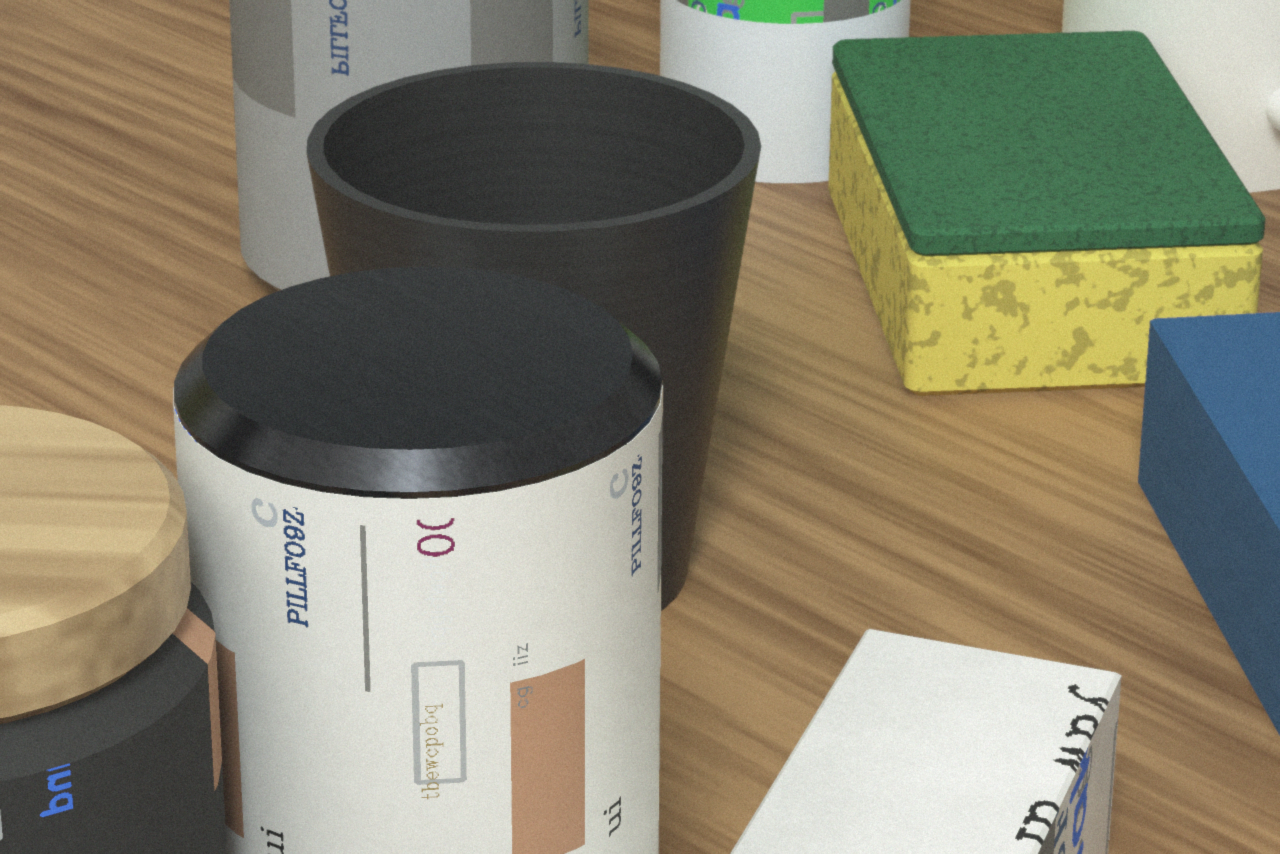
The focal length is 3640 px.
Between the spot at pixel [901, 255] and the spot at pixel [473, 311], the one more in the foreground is the spot at pixel [473, 311].
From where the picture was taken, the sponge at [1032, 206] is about 75 cm away.
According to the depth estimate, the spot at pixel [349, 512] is 47 cm from the camera.
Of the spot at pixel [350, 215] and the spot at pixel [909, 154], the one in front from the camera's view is the spot at pixel [350, 215].
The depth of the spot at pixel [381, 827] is 49 cm.
